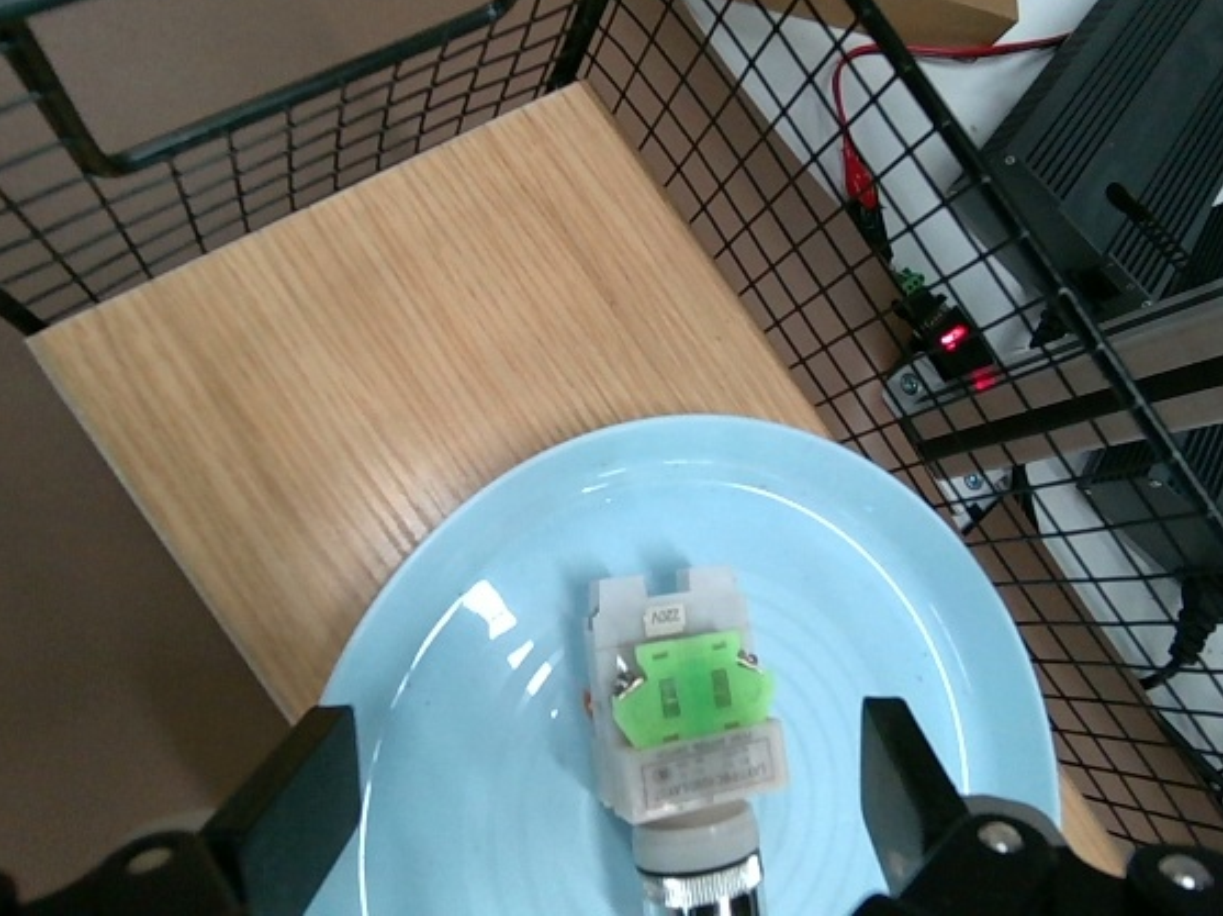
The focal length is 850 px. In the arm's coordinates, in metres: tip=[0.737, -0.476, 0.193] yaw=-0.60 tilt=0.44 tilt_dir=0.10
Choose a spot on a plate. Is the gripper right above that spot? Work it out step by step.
Plate: at (464, 668)
Where the gripper would land: (589, 705)
Offset right in the image ≈ -0.024 m
Offset up in the image ≈ 0.007 m
Image right, in the arm's axes = (cos(yaw), sin(yaw)) = (cos(-0.60), sin(-0.60)) = (0.825, -0.565)
Image up, in the arm's axes = (-sin(yaw), cos(yaw)) = (0.565, 0.825)
Move = offset right × image right + offset up × image up = -0.024 × (0.825, -0.565) + 0.007 × (0.565, 0.825) = (-0.016, 0.019) m
New position = tip + move = (0.737, -0.476) + (-0.016, 0.019) = (0.721, -0.457) m
Distance to move = √((-0.016)² + 0.019²) = 0.025 m
Lined up (within 0.02 m)? 0.025 ≥ 0.02, so no
